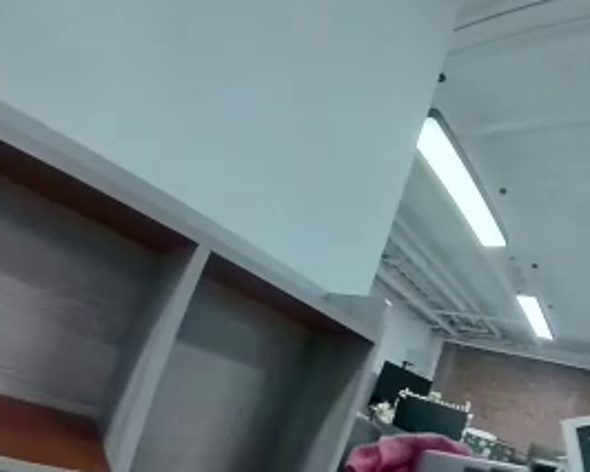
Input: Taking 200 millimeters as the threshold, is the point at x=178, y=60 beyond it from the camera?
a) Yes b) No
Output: a) Yes
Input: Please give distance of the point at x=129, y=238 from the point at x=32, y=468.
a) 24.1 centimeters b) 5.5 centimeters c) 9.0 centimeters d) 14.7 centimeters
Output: a) 24.1 centimeters
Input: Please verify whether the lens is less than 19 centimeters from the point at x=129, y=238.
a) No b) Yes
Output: a) No
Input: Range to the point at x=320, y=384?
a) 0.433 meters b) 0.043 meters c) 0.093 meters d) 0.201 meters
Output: a) 0.433 meters
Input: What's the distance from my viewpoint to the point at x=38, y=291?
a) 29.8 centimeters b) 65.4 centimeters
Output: a) 29.8 centimeters
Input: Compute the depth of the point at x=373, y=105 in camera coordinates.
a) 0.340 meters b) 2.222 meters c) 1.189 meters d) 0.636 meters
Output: d) 0.636 meters
